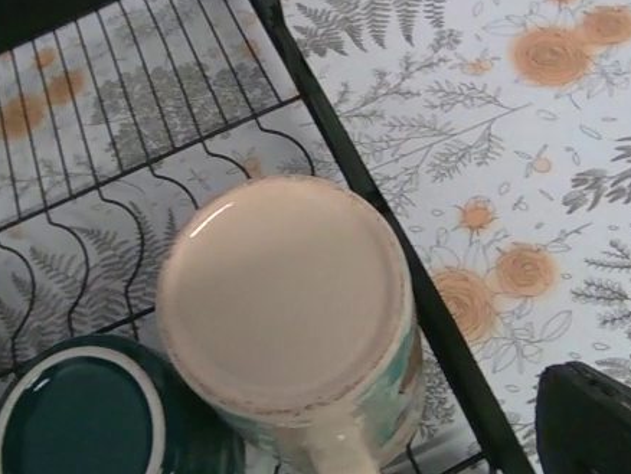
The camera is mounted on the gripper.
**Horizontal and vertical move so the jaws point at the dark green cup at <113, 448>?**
44 mm to the left, 111 mm down

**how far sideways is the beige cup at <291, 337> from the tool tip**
15 mm to the right

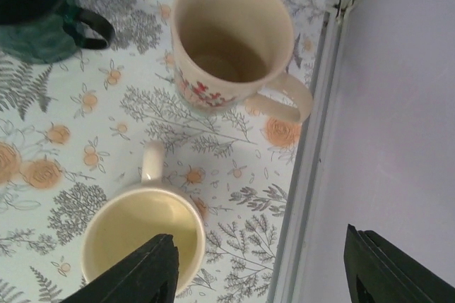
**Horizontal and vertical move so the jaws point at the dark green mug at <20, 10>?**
242 mm to the left, 62 mm up

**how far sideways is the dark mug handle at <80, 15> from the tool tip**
158 mm to the left

